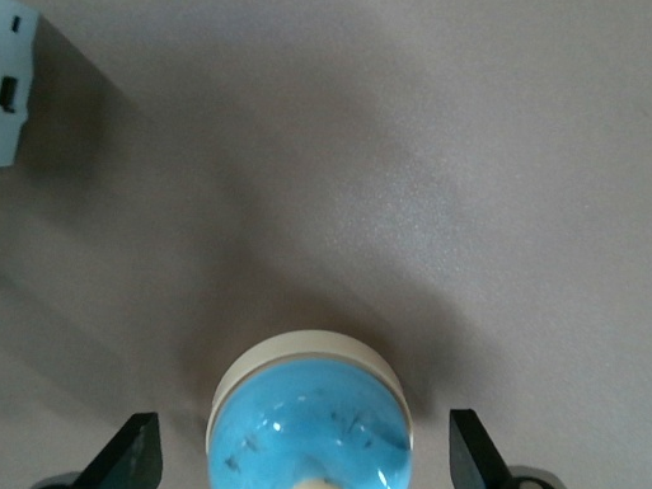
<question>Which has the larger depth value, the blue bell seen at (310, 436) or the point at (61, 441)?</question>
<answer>the point at (61, 441)</answer>
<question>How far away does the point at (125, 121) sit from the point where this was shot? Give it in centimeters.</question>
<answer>14 centimeters</answer>
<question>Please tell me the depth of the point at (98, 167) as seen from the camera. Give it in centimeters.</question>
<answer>14 centimeters</answer>
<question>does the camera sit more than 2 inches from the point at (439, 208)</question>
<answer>yes</answer>
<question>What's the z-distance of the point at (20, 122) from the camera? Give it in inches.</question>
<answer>5 inches</answer>
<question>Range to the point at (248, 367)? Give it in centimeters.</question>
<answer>14 centimeters</answer>
